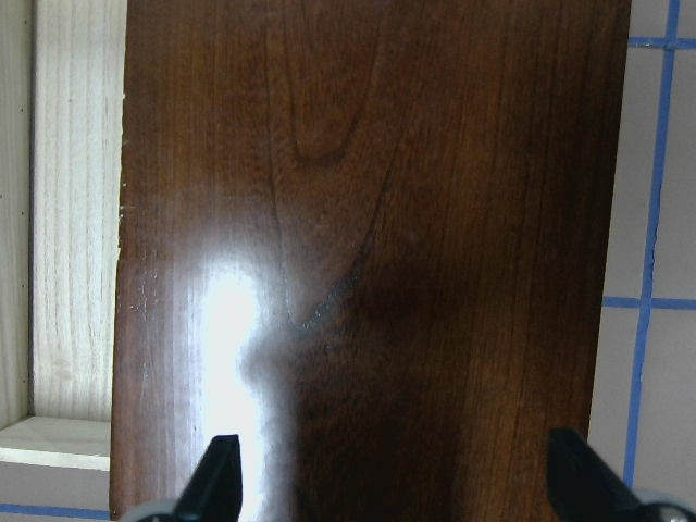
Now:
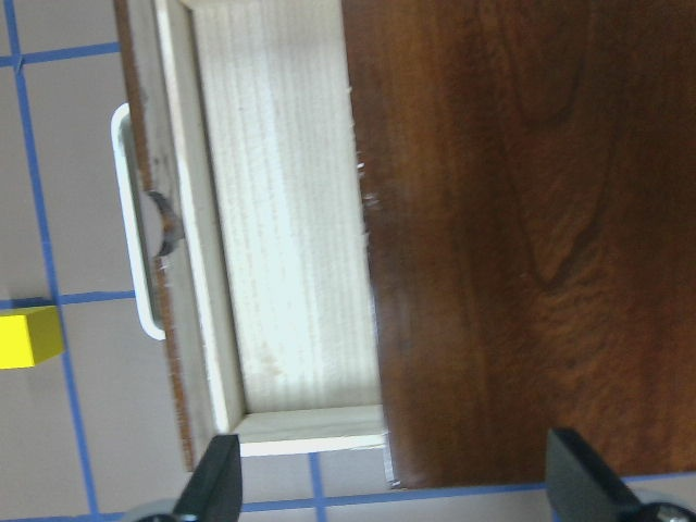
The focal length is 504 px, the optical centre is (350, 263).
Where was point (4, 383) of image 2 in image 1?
out of view
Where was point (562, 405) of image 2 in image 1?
[300, 456]
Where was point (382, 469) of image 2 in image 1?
hidden
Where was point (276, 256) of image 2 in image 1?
[84, 256]
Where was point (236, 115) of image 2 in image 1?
[65, 106]
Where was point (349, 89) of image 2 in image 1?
[123, 96]
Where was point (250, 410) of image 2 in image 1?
[34, 413]
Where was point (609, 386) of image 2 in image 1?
[351, 444]
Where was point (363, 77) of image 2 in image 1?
[139, 84]
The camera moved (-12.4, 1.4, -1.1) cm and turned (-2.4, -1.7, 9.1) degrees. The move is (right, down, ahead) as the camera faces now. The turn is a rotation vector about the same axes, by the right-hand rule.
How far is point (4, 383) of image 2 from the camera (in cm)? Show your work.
In image 1: out of view, so can't triangulate
Depth ≈ 52.4 cm
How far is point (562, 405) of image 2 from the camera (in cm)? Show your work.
In image 1: (300, 456)
Lens distortion: small
Without the rotation = (300, 456) rotated by (2.4, 1.7, -9.1) degrees = (345, 436)
Disparity in x = 345 - 562 = -217 px
Pixels from centre = 345 - 350 = -5 px
Depth = (focal length · move right - pixels from centre · move ahead) / disparity = (504 · (-12.4) - (-5) · (-1.1)) / (-217) = (-6249.6 - 5.5) / (-217) = -6255.1 / (-217) = 28.8 cm
